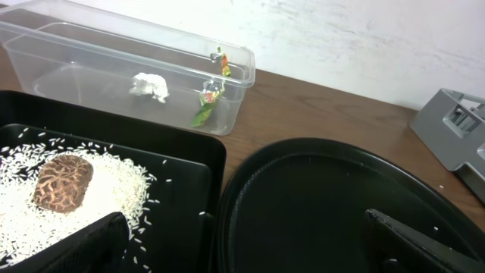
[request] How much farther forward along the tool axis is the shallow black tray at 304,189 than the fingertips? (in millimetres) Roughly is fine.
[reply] That'd be 194 mm.
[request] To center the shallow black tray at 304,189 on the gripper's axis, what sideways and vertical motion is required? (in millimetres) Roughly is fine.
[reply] The gripper should go 81 mm right and 135 mm down.
